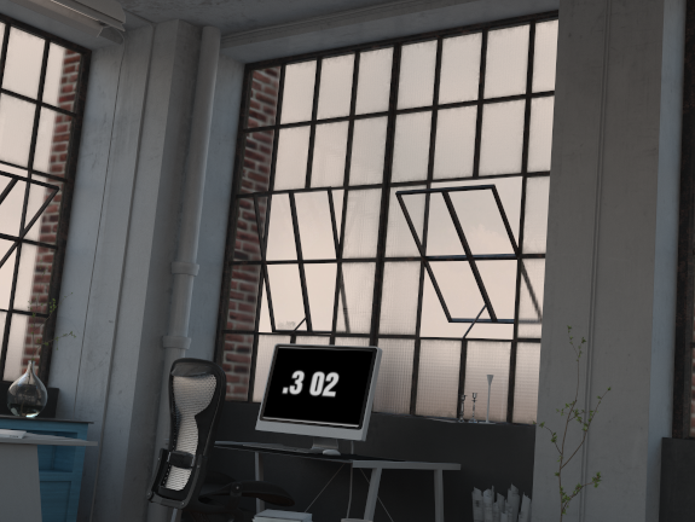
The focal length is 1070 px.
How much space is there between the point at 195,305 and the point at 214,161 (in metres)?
0.95

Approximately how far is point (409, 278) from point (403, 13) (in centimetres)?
152

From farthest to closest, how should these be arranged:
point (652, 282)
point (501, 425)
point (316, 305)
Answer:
point (316, 305) → point (501, 425) → point (652, 282)

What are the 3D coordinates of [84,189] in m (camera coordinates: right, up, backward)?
(-1.73, 0.47, -7.04)

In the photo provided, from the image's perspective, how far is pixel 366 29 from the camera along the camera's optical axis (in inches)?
252

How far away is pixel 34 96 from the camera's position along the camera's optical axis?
22.7ft

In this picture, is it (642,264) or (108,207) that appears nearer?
(642,264)

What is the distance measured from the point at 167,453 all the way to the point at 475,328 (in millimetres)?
31129

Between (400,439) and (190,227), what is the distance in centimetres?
190

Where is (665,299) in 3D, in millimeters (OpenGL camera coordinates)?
(1505, -180, -5063)

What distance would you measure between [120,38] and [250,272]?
179 cm

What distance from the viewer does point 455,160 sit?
612 cm

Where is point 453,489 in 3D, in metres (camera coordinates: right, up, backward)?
(0.55, -1.19, -5.59)

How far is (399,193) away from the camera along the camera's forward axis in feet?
19.4

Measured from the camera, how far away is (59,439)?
4.25 metres

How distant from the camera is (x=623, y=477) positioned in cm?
489

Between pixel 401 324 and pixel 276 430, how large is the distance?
1.01 meters

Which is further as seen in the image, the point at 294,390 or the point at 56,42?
the point at 56,42

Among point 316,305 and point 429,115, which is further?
point 316,305

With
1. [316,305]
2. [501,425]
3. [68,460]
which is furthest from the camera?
[316,305]

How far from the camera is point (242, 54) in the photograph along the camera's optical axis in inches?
278

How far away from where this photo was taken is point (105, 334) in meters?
6.67

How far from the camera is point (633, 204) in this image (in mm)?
5075
